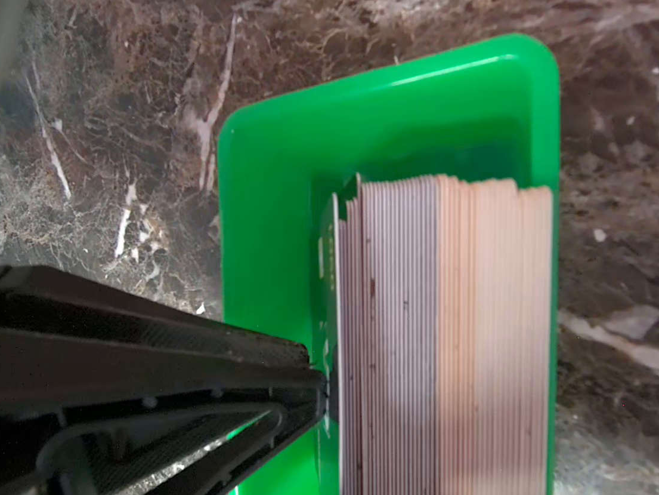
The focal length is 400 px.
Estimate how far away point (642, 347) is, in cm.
11.2
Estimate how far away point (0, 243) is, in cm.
28.4
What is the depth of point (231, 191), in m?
0.129
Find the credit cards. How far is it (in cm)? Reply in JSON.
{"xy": [442, 357], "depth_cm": 9.3}
